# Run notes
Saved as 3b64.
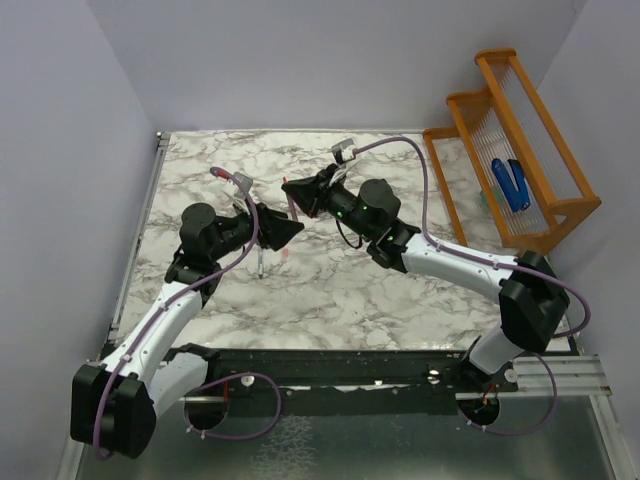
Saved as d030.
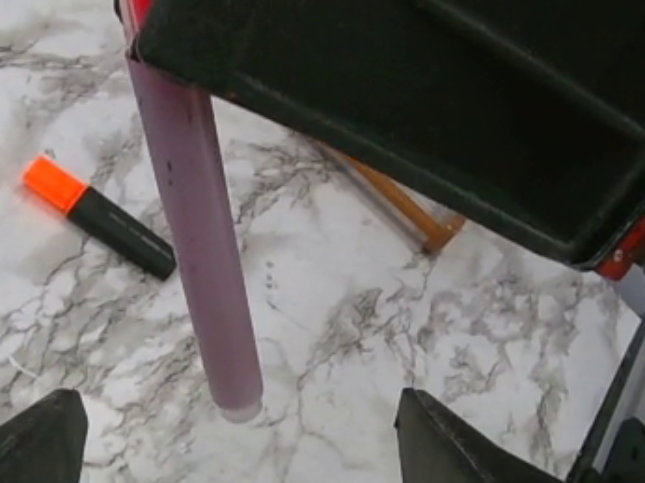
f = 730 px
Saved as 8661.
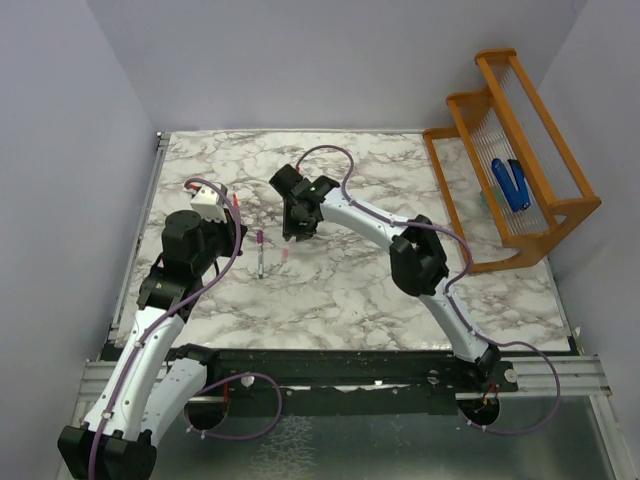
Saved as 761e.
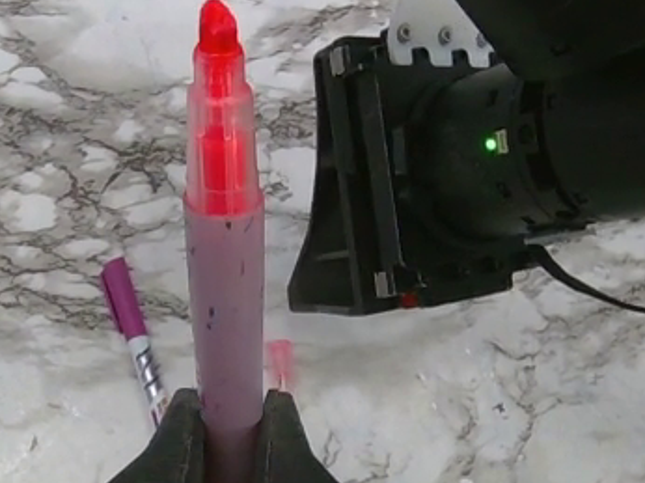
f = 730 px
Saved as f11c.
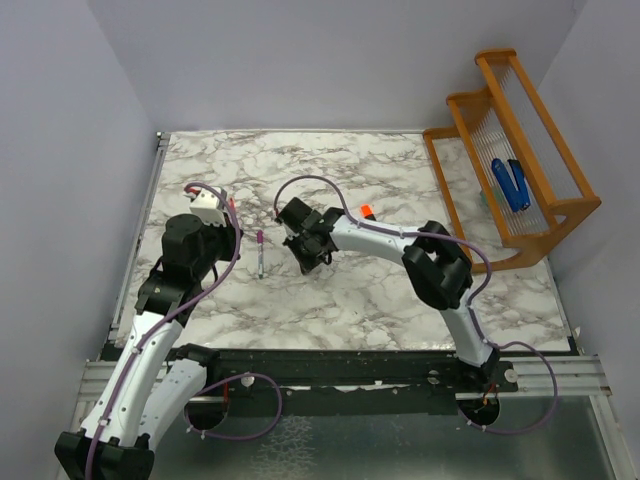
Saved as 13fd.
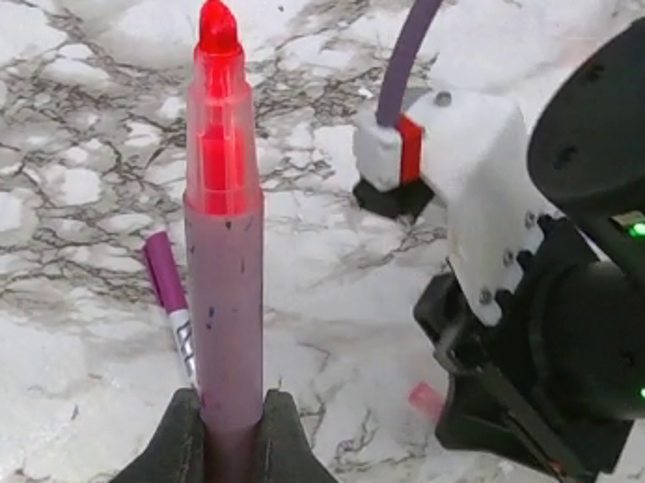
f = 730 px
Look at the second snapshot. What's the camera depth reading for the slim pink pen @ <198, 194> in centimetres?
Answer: 11.6
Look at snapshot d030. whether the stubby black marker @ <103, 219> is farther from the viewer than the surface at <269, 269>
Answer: no
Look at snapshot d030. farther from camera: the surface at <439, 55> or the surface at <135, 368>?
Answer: surface at <135, 368>
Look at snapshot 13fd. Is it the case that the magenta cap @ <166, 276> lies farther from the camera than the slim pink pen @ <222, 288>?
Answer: yes
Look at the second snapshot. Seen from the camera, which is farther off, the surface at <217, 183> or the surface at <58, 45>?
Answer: surface at <58, 45>
